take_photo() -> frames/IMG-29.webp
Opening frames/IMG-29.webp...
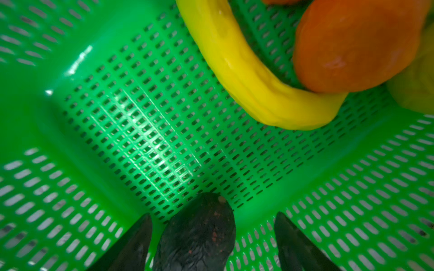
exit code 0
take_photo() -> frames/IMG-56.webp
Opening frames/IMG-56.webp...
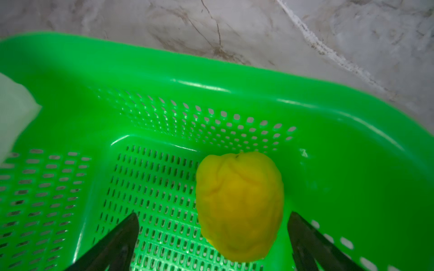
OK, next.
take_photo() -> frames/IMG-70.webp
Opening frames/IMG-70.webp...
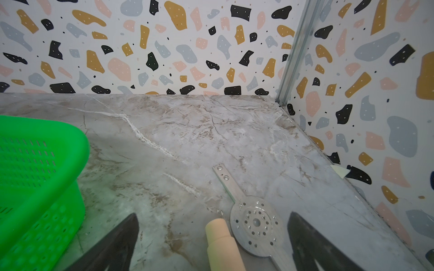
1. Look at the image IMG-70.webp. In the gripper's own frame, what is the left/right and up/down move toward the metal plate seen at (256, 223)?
Right 56 mm, then down 95 mm
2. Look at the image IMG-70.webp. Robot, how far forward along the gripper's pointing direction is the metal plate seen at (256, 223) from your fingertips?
Roughly 63 mm
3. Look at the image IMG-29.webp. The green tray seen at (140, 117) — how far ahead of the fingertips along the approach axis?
Roughly 59 mm
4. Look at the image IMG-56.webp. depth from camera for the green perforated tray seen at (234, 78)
Roughly 71 mm
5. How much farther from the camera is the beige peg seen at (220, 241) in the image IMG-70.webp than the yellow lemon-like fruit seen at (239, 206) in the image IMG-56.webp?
64 mm
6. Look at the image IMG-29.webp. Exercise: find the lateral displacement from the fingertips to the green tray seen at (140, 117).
Left 60 mm
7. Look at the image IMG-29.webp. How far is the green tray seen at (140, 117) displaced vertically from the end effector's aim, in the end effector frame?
Up 42 mm
